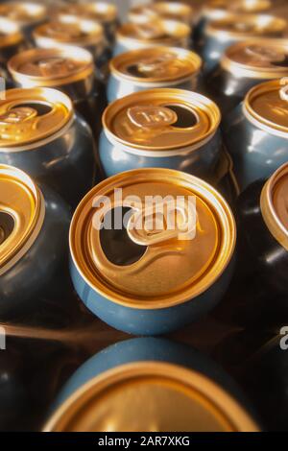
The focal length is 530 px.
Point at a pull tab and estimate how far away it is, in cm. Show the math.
Pixel: (163, 222)
Endpoints: (128, 232), (196, 213)
Span in the image = √((196 - 128)² + (232 - 213)²) = 71 px
Actual span ≈ 2.3 cm
Distance from the camera = focal length · actual span / span in the image = 530 · 2.3 / 71 = 17.2 cm
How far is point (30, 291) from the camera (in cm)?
17.4
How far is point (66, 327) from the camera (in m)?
0.200
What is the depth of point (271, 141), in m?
0.200
